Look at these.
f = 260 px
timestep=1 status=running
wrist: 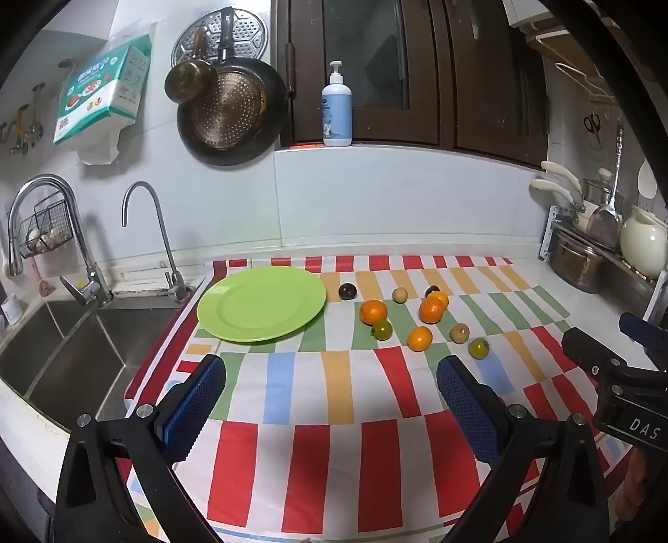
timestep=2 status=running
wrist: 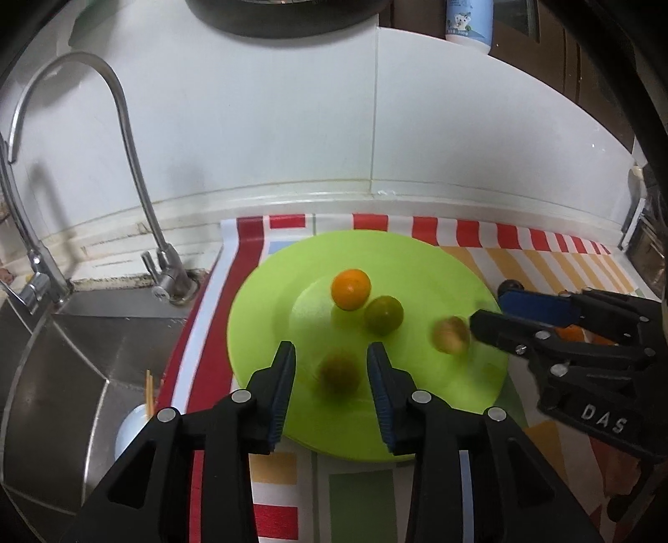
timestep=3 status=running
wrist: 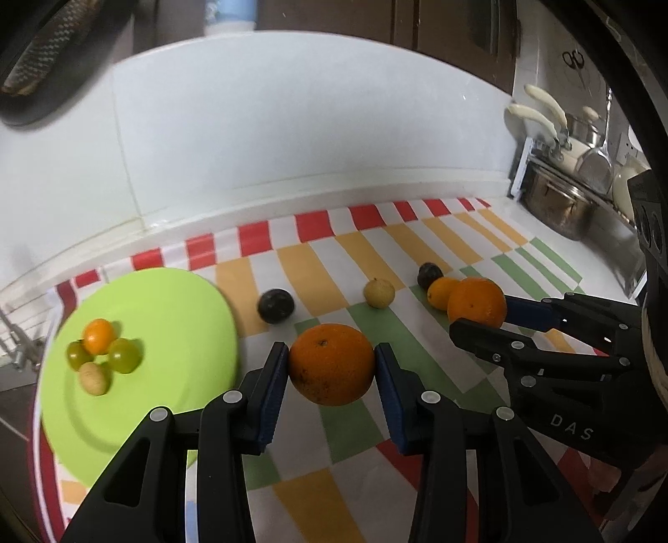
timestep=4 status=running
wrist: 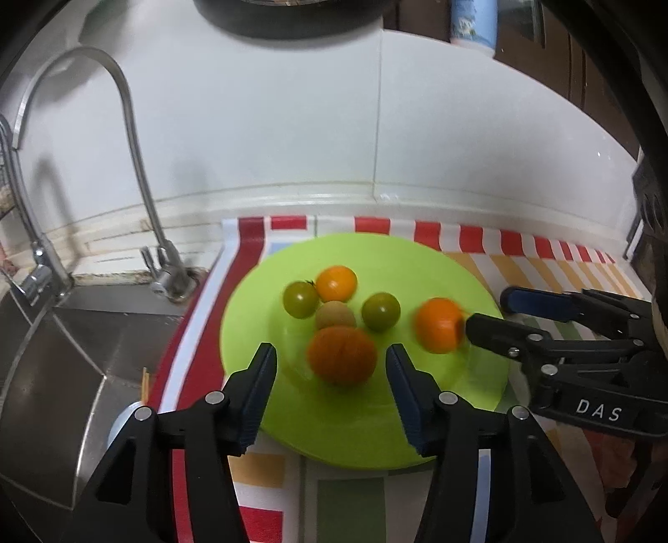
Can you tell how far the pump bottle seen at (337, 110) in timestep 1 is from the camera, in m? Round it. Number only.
0.41
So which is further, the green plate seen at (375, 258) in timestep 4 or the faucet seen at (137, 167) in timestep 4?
green plate
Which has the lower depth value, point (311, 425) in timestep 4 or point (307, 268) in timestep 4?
point (311, 425) in timestep 4
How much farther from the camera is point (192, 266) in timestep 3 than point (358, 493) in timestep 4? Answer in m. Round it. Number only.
0.15
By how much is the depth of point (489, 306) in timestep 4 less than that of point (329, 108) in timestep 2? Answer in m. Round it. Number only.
0.03
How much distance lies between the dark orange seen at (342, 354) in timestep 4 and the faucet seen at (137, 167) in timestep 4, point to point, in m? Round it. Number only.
0.22
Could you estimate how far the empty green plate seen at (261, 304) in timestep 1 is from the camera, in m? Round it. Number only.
0.42
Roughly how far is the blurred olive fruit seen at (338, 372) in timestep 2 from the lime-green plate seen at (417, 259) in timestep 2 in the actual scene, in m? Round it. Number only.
0.14
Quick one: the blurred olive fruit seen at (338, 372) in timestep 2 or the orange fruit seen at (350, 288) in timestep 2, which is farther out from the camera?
orange fruit
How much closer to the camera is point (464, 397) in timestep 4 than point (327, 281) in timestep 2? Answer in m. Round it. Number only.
0.09
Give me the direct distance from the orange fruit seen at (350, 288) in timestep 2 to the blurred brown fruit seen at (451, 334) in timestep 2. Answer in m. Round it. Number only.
0.08
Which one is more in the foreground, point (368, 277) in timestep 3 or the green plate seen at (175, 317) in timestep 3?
green plate seen at (175, 317) in timestep 3
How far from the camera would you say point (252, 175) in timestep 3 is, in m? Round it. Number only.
0.26
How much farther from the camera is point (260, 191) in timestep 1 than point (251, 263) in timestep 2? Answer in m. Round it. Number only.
0.21
